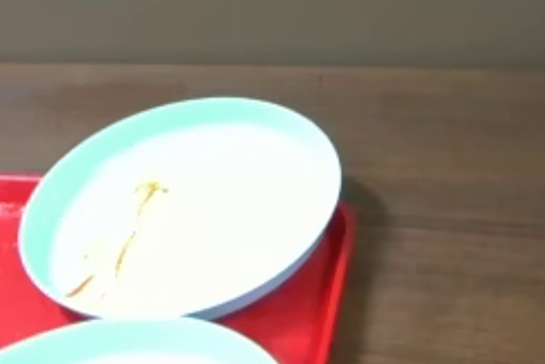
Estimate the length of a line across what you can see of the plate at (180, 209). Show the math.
Actual span ~ 17.9 cm
Opposite edges: (27, 207), (333, 207)
Span in the image = 333 - 27 = 306 px
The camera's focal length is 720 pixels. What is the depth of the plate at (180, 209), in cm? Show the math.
Distance = focal length * actual span / span in the image = 720 * 17.9 / 306 = 42.1 cm
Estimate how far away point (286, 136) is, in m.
0.463
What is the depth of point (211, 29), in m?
0.654
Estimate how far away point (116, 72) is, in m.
0.660
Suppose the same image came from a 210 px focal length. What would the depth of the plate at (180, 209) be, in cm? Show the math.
Distance = focal length * actual span / span in the image = 210 * 17.9 / 306 = 12.3 cm
